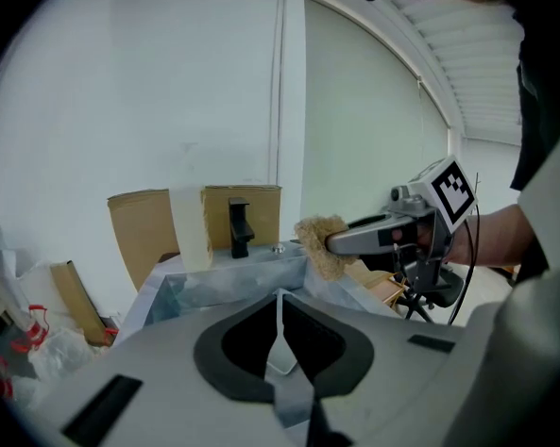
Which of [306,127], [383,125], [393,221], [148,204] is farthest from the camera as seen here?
[383,125]

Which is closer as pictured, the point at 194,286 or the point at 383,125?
the point at 194,286

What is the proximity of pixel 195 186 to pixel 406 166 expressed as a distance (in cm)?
173.3

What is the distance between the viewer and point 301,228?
0.562 feet

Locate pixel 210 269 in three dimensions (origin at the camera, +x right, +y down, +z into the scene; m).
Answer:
(-0.183, 0.120, 0.340)

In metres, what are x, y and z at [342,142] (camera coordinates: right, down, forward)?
(0.381, -0.495, 0.768)

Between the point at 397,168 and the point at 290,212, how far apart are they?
122.8cm

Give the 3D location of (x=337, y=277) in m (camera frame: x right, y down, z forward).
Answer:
(0.076, 0.071, 0.173)

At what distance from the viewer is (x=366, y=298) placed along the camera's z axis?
258 mm

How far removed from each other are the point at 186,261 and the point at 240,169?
329 mm

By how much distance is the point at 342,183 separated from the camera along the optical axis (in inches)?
33.77

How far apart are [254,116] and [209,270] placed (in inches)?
19.81

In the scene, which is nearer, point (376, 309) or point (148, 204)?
point (376, 309)

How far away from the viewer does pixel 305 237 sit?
6.73 inches

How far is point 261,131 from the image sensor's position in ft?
1.443

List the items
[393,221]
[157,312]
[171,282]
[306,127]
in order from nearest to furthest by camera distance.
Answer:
1. [393,221]
2. [157,312]
3. [171,282]
4. [306,127]

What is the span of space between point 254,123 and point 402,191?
0.473 metres

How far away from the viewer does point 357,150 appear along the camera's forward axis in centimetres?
82.5

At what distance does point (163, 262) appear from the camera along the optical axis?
1.117 feet

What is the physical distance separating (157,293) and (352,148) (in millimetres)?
1133

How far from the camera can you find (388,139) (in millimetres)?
905

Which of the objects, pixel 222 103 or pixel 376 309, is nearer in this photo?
pixel 376 309

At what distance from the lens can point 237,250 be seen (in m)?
0.396
